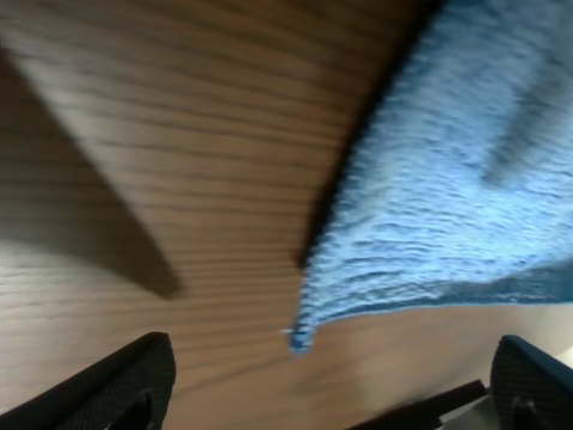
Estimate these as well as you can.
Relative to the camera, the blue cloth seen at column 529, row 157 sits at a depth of 0.12 m.
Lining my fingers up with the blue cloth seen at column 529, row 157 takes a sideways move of 0.06 m right.
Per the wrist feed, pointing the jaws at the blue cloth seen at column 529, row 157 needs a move up.
